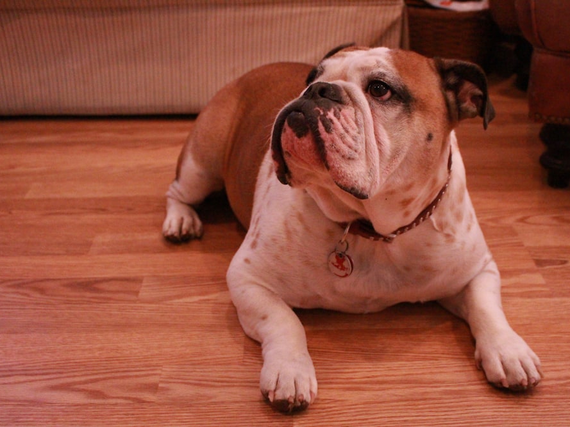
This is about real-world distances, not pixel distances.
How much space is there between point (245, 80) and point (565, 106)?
4.37 feet

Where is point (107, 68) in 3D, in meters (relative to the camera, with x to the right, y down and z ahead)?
(-1.02, -0.83, 3.45)

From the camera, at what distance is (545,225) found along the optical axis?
2399mm

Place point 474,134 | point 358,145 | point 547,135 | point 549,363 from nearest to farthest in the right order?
point 358,145 < point 549,363 < point 547,135 < point 474,134

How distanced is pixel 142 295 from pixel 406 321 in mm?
893

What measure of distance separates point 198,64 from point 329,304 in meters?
2.04

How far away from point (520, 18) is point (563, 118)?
1.49 feet

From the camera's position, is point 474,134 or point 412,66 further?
point 474,134

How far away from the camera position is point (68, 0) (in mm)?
3262

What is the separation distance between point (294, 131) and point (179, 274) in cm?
94

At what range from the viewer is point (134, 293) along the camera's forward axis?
207 cm

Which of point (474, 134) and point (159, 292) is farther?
point (474, 134)

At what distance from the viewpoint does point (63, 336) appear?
6.14ft

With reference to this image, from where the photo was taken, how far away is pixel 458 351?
1771 millimetres

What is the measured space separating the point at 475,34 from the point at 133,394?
3.13 meters

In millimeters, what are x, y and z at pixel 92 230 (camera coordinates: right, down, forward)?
(-784, 68, 2445)

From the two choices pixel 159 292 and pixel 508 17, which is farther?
pixel 508 17

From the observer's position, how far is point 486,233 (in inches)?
92.8

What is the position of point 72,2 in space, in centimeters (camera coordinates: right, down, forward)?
(-115, -115, 327)

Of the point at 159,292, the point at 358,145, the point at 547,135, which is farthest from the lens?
the point at 547,135

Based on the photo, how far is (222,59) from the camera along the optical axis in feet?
11.2

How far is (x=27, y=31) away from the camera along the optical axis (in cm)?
336

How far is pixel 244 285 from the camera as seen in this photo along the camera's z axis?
1.83 metres
